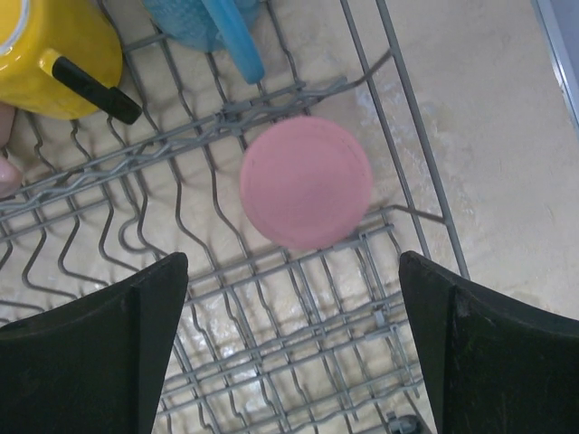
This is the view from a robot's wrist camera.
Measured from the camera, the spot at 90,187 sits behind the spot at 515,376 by 210 millimetres.
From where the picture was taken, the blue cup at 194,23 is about 220 millimetres away.
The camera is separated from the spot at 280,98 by 281 millimetres.
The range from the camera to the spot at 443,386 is 106 millimetres.
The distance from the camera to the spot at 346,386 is 319 millimetres.
